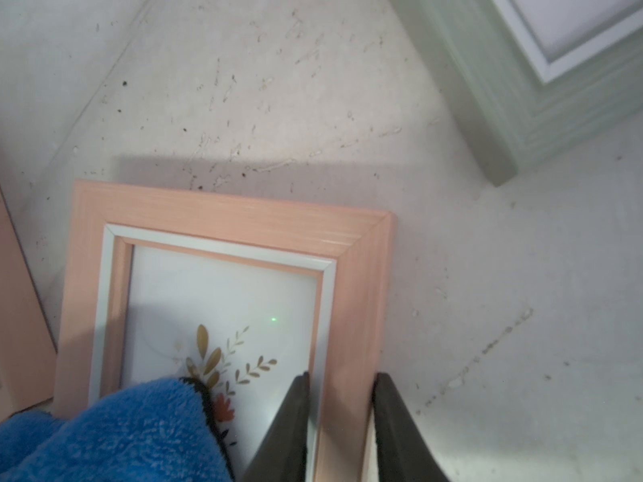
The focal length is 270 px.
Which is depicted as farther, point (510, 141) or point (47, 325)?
point (47, 325)

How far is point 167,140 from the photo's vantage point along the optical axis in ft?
0.45

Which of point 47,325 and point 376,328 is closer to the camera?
point 376,328

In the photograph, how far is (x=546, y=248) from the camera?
8.5cm

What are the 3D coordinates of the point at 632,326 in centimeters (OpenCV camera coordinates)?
(9.7, 2.5, 7.7)

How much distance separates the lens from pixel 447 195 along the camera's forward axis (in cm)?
9.5

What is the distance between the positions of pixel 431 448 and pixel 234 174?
131mm

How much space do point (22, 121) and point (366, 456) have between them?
0.820 feet

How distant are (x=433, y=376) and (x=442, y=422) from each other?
16 mm

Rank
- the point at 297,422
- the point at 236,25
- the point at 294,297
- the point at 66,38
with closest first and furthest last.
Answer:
the point at 297,422 < the point at 294,297 < the point at 236,25 < the point at 66,38

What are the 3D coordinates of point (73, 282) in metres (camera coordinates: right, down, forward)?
(-0.106, 0.017, 0.124)

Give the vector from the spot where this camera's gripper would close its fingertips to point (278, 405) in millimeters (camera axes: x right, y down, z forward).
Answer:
(-24, 9, 11)

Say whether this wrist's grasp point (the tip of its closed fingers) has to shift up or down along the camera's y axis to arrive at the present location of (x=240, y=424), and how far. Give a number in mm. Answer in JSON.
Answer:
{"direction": "down", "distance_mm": 19}

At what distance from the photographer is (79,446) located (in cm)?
8.8

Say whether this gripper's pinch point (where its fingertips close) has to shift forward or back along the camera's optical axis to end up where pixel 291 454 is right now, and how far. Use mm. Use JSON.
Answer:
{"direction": "back", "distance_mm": 30}

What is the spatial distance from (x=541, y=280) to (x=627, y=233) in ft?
0.09

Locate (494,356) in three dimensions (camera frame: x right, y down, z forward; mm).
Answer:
(61, 37, 91)

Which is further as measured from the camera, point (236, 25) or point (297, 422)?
point (236, 25)

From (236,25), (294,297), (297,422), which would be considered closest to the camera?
(297,422)

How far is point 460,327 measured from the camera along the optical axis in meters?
0.09

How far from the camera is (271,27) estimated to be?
11.8 cm

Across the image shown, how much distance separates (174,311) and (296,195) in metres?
0.07

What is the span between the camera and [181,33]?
0.14 meters

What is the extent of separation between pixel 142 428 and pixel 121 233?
0.224 feet

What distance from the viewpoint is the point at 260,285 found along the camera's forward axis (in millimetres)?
109

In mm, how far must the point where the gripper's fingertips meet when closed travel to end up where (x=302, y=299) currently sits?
33

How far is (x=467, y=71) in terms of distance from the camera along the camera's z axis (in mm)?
78
